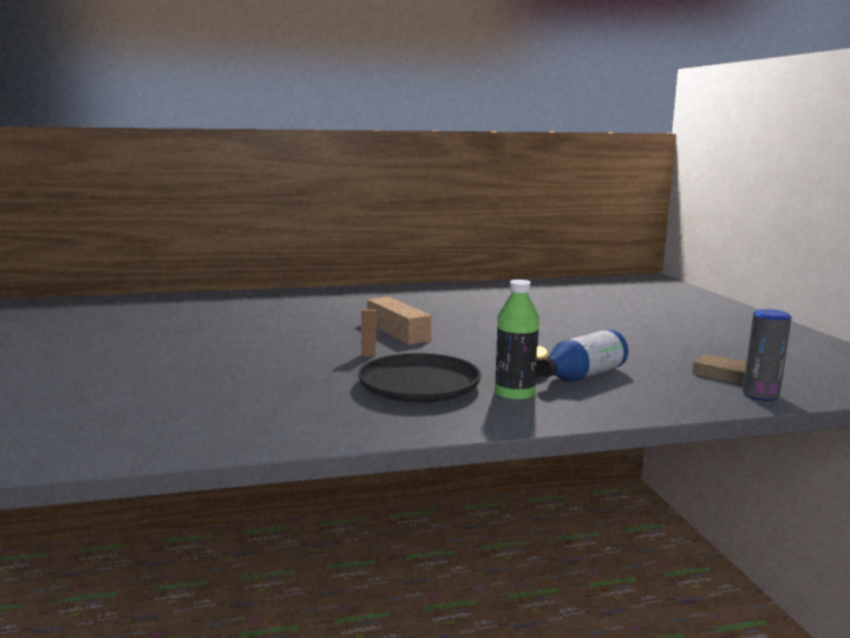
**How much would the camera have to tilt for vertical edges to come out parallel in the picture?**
approximately 15 deg

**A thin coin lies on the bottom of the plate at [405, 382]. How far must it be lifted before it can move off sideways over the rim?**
approximately 2 cm

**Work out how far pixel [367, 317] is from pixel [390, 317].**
approximately 14 cm

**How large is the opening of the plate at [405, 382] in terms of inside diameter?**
approximately 18 cm

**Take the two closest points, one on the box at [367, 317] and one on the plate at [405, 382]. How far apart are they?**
approximately 7 cm

